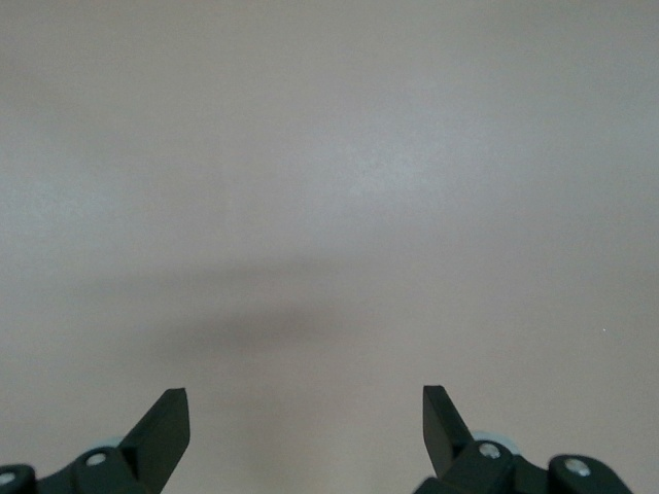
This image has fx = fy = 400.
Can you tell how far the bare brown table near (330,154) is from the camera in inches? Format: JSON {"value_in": 22.9}
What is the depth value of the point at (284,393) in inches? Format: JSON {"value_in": 24.4}
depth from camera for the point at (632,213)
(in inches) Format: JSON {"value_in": 22.9}
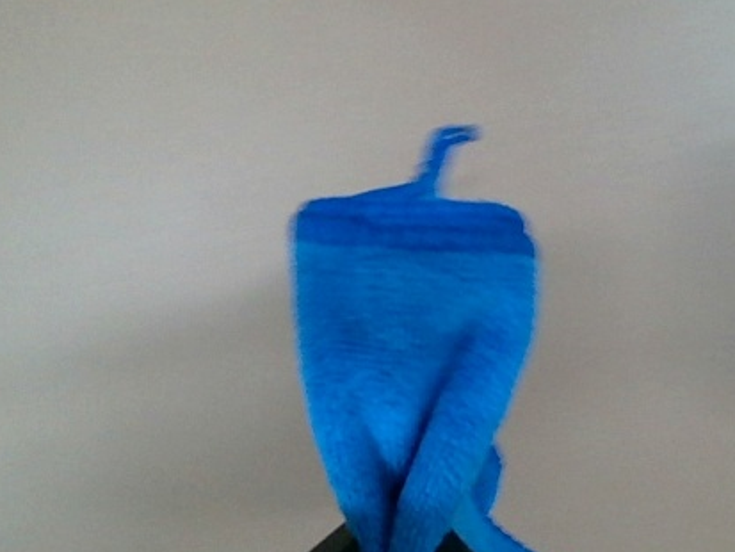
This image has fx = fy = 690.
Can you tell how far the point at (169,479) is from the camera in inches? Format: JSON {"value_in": 20.6}
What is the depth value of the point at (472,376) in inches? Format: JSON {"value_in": 5.2}
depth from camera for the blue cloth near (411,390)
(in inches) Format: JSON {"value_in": 5.3}
